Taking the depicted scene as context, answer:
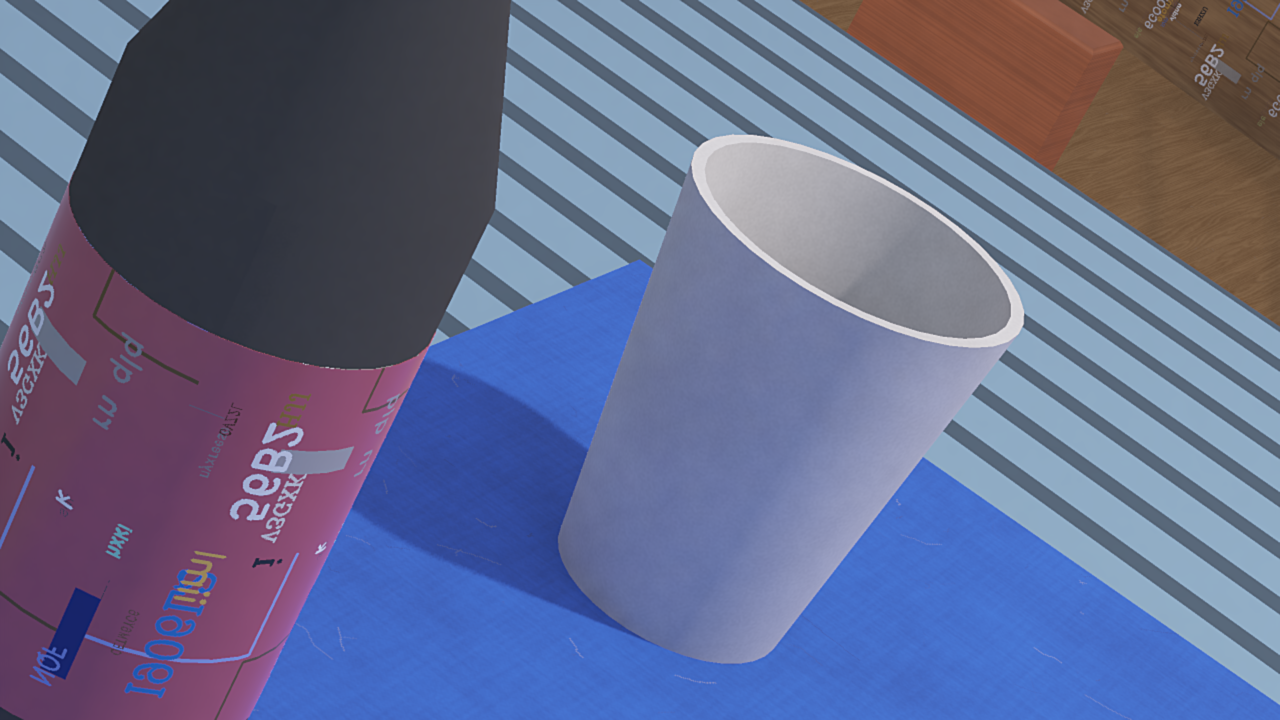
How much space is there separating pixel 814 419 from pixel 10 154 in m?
0.214

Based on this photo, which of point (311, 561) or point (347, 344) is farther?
point (311, 561)

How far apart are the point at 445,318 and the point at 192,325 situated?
303 mm

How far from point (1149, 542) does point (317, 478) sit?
39.7 cm

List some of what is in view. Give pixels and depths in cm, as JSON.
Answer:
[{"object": "cup", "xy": [774, 393], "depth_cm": 62.5}]

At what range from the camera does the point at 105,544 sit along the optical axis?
0.464 metres

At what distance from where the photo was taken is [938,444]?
813 millimetres

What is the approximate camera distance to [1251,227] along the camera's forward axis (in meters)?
3.564

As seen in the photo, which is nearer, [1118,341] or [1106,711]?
[1106,711]

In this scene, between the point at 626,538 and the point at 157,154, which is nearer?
the point at 157,154

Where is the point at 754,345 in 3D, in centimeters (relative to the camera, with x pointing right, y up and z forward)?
(2.3, 0.3, 62.2)

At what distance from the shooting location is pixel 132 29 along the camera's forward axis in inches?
31.88

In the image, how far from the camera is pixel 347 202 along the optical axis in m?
0.440

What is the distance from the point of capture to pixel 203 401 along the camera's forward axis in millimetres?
453

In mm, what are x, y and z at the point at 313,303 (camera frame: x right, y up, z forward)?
(-47, 8, 447)

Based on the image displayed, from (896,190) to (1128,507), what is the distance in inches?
7.34

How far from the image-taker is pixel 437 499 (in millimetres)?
673

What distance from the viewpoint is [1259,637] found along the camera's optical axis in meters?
0.800
